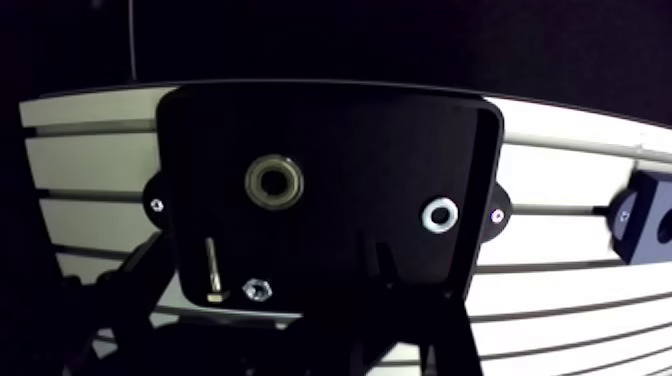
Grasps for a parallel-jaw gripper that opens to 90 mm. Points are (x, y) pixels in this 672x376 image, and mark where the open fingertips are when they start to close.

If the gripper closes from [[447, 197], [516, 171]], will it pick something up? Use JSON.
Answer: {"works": true}

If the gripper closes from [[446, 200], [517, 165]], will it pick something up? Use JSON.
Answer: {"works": true}

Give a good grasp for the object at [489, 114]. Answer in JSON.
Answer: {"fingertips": [[457, 187], [509, 164]]}

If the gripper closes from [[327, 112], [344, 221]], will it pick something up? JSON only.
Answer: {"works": false, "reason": "misses"}

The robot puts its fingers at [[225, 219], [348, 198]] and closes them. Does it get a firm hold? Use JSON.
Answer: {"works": false, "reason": "slips"}

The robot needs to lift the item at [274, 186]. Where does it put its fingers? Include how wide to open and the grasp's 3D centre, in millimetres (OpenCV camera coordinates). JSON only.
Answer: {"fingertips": [[232, 162], [318, 196]], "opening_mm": 55, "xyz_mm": [-33, -11, 226]}

